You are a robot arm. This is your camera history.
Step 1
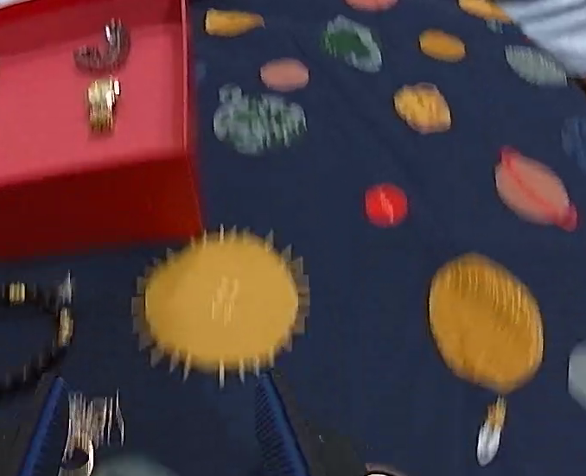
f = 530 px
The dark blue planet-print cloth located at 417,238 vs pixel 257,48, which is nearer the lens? The dark blue planet-print cloth located at 417,238
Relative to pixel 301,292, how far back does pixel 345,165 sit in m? 0.052 m
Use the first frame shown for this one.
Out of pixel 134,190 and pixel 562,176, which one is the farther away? Pixel 562,176
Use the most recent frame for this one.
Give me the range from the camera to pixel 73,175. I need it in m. 0.195 m
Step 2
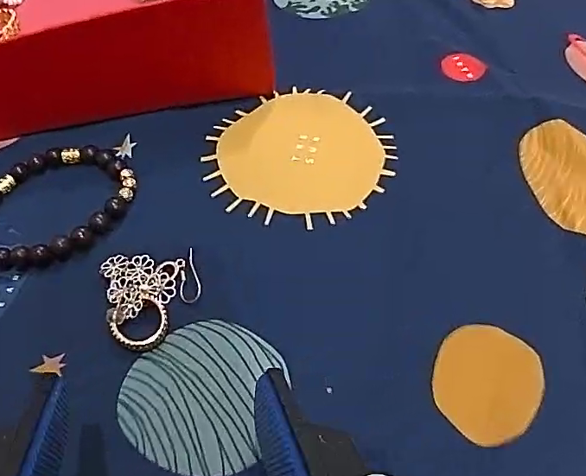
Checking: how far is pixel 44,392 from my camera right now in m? 0.100 m
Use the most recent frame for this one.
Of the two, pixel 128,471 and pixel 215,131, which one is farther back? Pixel 215,131
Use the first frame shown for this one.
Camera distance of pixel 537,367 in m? 0.191 m
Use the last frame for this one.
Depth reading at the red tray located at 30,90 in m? 0.192 m
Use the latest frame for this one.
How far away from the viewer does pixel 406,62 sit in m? 0.226 m
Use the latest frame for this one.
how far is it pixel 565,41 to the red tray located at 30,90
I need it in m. 0.258 m
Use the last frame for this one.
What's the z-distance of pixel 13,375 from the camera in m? 0.147 m
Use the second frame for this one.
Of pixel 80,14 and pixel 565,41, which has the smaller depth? Pixel 565,41
